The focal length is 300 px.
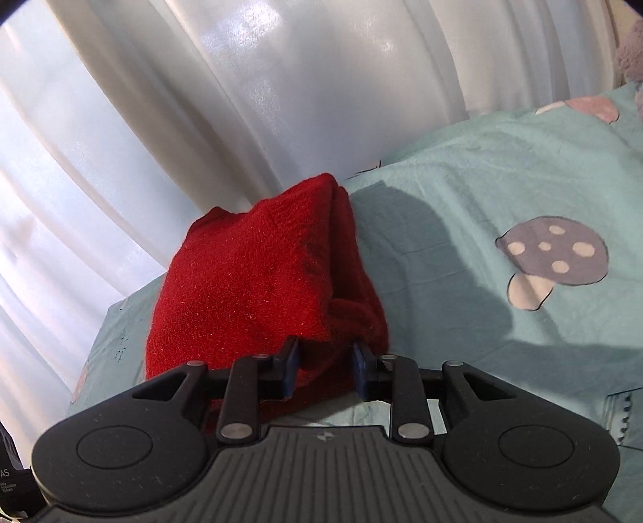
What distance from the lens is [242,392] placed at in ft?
0.237

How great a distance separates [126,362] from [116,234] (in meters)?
0.294

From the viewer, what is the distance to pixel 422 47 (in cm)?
36.0

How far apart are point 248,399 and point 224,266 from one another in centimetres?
18.9

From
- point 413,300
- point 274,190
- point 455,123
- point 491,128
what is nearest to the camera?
point 413,300

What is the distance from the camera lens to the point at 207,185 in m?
0.501

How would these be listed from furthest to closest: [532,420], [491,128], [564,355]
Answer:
[491,128] > [564,355] > [532,420]

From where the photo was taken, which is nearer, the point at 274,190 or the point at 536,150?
the point at 536,150

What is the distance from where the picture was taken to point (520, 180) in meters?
0.261

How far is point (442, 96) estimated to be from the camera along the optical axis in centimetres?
42.1

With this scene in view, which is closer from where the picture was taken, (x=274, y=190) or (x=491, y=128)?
(x=491, y=128)

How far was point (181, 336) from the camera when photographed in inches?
8.55

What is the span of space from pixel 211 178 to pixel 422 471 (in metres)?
0.547

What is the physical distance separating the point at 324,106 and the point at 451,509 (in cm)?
51.1

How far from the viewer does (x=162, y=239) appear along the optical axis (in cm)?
58.2

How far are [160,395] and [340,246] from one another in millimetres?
186

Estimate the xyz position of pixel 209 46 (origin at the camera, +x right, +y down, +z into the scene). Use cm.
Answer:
(-18.4, -35.5, 34.5)

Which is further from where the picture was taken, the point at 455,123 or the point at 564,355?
the point at 455,123

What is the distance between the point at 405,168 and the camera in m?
0.383

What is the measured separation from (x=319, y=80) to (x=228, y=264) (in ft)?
1.144

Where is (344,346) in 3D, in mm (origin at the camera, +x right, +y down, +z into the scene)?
(9, 41, 166)

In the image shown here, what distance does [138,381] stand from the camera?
1.270ft

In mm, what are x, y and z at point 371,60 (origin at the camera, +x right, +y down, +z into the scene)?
(69, -333, 384)
